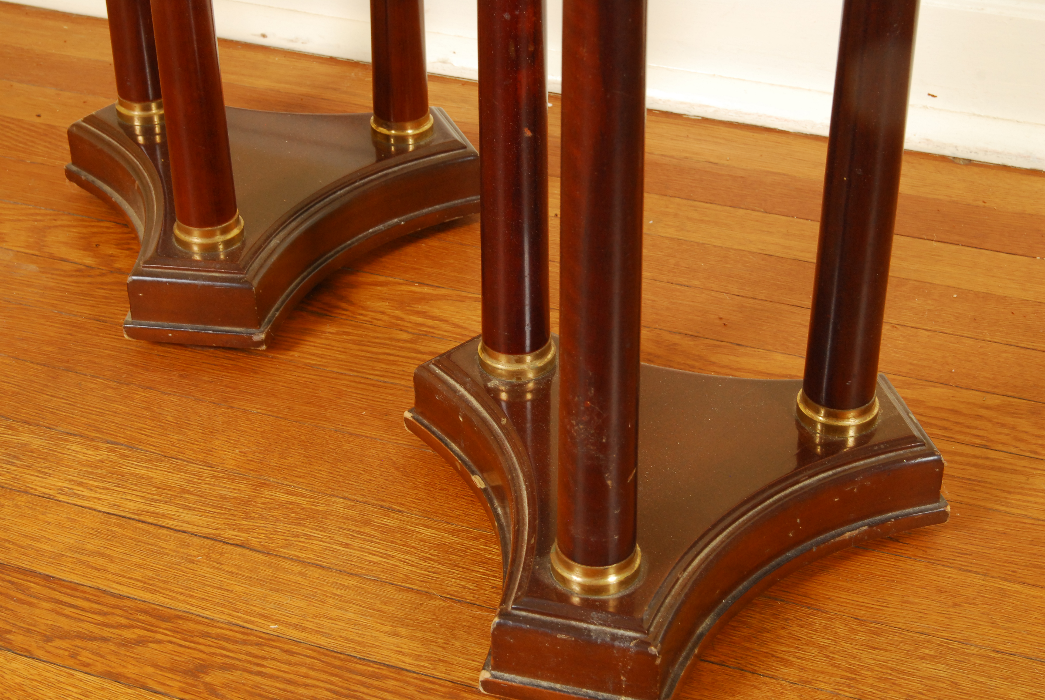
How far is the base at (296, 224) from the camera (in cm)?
132.9
